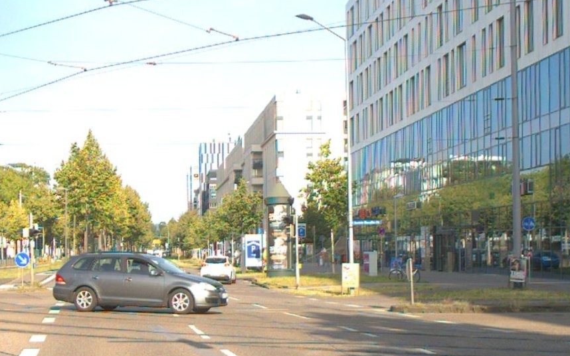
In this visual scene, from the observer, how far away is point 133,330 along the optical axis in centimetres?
2019

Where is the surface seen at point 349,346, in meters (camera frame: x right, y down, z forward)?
(0.99, 2.49, 16.65)

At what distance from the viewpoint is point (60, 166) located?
2517 inches

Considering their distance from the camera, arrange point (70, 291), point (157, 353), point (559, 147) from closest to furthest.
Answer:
1. point (157, 353)
2. point (70, 291)
3. point (559, 147)

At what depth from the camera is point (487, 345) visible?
17.1 meters

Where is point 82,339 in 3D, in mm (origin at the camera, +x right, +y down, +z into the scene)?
(-3444, 2626, 17951)

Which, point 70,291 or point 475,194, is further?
point 475,194

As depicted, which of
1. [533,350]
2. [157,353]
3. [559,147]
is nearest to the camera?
[157,353]

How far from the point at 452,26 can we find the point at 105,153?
24.7m

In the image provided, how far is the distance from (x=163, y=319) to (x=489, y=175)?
145ft

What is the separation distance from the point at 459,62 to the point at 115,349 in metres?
59.0

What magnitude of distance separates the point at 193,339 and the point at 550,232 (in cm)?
4024

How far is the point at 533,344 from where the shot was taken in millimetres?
17429

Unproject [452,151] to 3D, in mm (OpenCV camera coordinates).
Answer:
(11009, -1597, 72835)

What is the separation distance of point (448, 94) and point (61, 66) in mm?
51104

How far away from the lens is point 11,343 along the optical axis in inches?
679

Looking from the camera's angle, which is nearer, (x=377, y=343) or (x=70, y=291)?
(x=377, y=343)

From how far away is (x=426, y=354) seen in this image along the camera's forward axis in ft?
50.9

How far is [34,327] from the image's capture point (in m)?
21.3

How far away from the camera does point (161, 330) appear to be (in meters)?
20.0

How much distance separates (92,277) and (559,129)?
110 ft

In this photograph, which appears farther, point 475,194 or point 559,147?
point 475,194

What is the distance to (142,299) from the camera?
2643 cm
